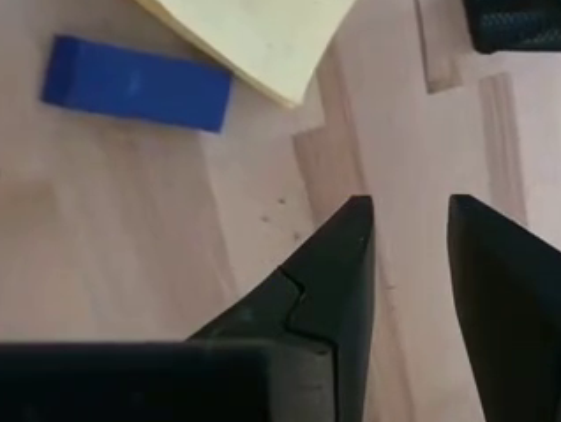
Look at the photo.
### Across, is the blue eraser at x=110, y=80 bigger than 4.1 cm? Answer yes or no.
No

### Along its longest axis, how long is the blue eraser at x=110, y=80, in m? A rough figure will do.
0.05 m

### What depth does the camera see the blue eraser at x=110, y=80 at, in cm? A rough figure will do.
16 cm

